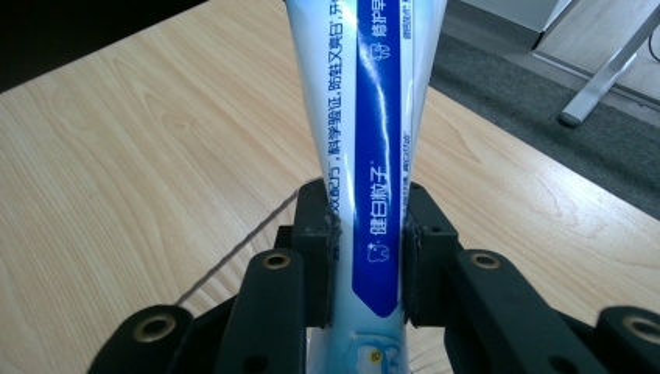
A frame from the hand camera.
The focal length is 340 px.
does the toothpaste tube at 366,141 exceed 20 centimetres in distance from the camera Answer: nope
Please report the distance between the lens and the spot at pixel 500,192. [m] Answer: 0.264 metres
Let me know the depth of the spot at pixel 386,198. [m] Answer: 0.083 metres
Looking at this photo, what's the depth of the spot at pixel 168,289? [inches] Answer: 8.9 inches
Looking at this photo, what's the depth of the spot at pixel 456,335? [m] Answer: 0.070 metres
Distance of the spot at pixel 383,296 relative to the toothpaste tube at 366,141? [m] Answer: 0.038 metres
